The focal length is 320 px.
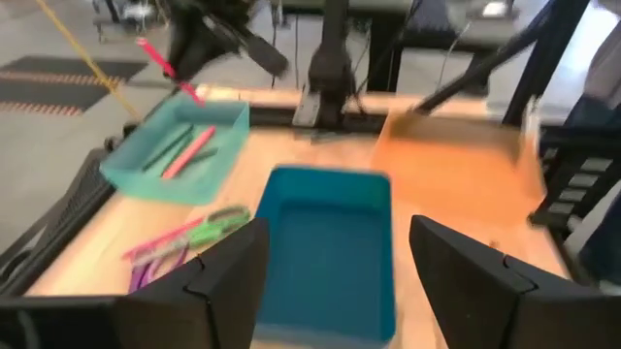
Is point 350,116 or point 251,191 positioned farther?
point 350,116

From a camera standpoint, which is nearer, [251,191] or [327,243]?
[327,243]

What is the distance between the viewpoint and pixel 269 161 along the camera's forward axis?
61.7 cm

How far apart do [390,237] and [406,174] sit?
19.3 centimetres

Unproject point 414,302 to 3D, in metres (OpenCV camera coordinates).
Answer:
(0.130, 0.161, 0.399)

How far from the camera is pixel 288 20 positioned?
1076 mm

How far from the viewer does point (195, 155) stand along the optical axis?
2.063ft

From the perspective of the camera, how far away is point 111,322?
35 millimetres

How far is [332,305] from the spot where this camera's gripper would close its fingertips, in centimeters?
32.4

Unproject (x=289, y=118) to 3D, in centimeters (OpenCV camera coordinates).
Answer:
(-5.2, -13.0, 69.7)

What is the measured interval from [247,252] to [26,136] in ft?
9.600

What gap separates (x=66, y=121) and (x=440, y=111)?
8.797 ft

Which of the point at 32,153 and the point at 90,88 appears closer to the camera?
the point at 32,153

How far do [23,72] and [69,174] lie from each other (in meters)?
1.964

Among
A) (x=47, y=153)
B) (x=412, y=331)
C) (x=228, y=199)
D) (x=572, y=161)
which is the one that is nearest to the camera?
(x=412, y=331)

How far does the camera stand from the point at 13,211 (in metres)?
1.666

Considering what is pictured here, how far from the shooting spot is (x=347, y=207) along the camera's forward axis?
0.520 m

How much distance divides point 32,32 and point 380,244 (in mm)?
5153

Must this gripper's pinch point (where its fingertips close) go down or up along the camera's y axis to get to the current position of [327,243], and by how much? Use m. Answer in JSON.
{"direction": "down", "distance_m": 0.080}

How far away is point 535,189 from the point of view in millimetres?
469

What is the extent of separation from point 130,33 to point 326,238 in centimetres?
428.5

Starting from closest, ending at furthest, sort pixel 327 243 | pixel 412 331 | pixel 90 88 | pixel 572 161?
pixel 412 331
pixel 327 243
pixel 572 161
pixel 90 88

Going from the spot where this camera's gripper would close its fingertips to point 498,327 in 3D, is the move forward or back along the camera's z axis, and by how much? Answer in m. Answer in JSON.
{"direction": "back", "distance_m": 0.045}

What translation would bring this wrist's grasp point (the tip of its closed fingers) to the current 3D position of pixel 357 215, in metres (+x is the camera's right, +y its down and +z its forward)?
(0.062, 0.043, 0.398)

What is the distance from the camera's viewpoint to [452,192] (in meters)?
0.483

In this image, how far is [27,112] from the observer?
243.0 cm

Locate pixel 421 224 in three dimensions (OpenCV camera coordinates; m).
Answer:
(0.034, 0.015, 0.099)
